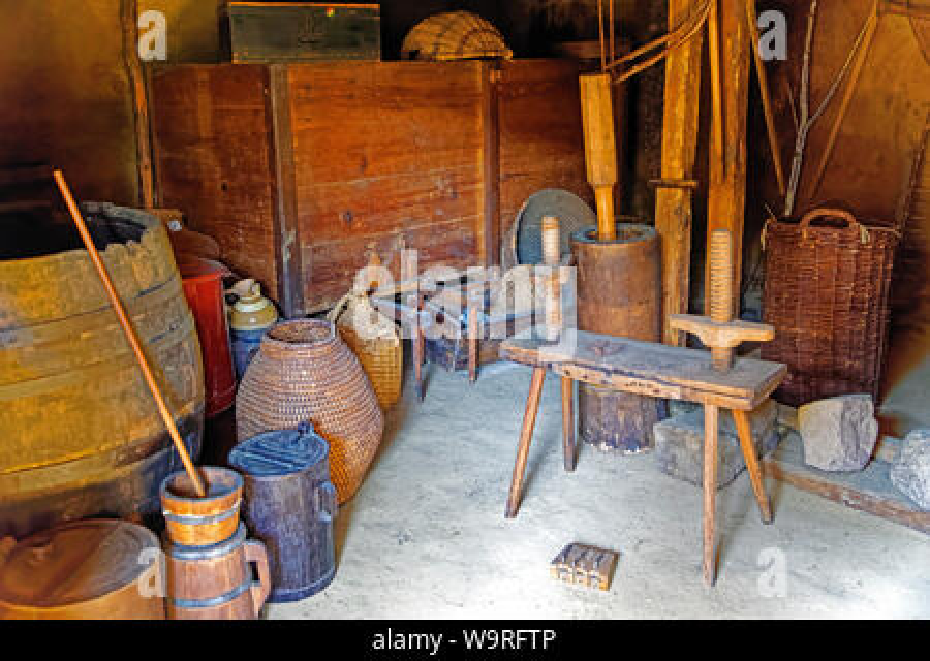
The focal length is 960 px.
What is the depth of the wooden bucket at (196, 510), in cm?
281.6
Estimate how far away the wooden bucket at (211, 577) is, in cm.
284.0
